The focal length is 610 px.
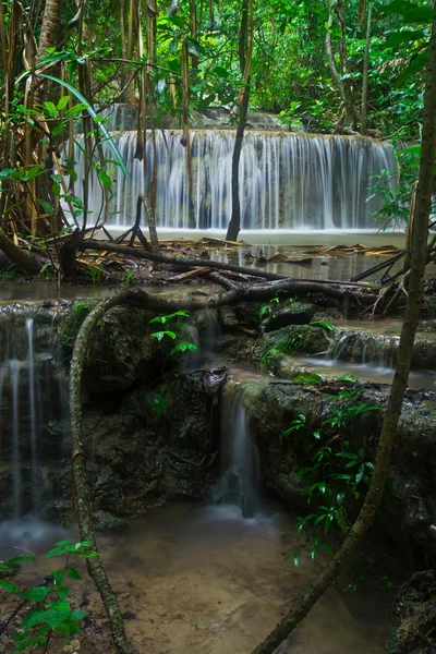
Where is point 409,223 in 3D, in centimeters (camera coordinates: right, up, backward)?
(149, 80, -475)

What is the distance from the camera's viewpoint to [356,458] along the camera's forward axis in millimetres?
3135

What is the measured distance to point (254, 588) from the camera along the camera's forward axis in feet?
10.4

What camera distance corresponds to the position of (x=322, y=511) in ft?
11.4

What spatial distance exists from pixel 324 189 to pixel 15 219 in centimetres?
942

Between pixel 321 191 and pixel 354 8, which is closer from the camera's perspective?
pixel 321 191

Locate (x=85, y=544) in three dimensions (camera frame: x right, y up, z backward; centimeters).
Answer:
(-46, -76, -213)

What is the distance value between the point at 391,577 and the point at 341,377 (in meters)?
1.13

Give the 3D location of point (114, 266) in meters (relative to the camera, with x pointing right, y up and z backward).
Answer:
(-0.99, 0.58, -5.88)

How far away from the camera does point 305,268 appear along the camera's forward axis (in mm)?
6602

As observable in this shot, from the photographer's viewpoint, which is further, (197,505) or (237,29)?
(237,29)

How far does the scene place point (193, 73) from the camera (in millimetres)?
5820

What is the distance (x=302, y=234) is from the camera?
12.1m

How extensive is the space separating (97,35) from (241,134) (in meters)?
2.37

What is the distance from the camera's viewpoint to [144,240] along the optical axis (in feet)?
19.3

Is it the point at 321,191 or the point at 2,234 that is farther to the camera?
the point at 321,191

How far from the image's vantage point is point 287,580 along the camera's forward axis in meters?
3.23

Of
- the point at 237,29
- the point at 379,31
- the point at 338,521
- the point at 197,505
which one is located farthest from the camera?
the point at 379,31

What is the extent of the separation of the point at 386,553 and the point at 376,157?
12.0 meters

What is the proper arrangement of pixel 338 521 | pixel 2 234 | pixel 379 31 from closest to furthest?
1. pixel 338 521
2. pixel 2 234
3. pixel 379 31

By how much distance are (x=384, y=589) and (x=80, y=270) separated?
368 centimetres

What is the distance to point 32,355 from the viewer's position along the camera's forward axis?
13.7ft

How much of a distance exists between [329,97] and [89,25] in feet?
39.0
